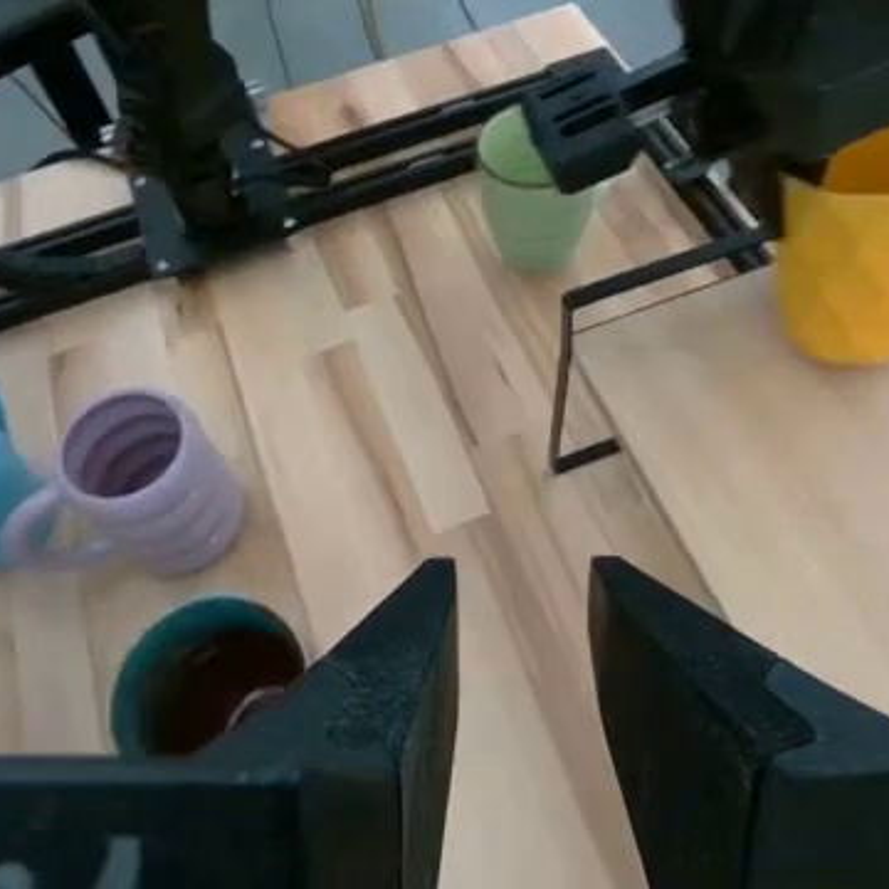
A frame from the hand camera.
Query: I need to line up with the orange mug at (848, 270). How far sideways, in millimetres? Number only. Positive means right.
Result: +156
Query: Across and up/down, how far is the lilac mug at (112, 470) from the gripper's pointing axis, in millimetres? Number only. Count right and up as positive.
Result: -223, -131
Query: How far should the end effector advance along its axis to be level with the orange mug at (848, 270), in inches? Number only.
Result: 9.7
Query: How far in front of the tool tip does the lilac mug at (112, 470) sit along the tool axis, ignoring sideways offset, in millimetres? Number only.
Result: 362
